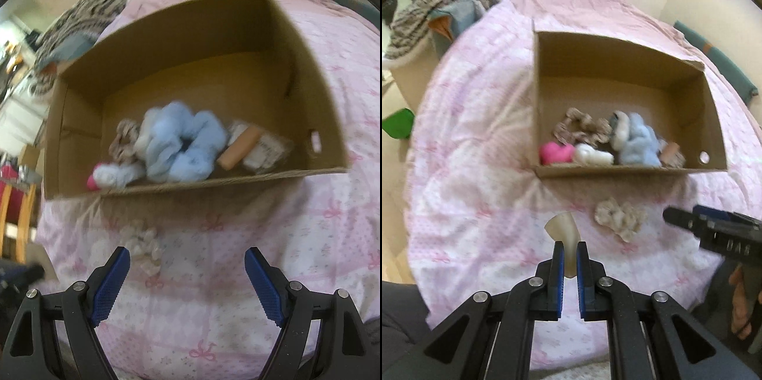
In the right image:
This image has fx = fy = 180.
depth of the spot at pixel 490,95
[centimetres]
Maybe 28.0cm.

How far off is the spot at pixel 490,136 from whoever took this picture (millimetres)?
It's roughly 253mm from the lens.

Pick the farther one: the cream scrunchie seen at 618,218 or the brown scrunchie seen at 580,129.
Looks like the brown scrunchie.

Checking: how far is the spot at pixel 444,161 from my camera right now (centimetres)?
The spot at pixel 444,161 sits about 23.4cm away.

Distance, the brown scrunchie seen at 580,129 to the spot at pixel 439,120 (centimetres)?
It's about 24.7cm.

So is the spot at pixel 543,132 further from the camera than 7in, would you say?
yep

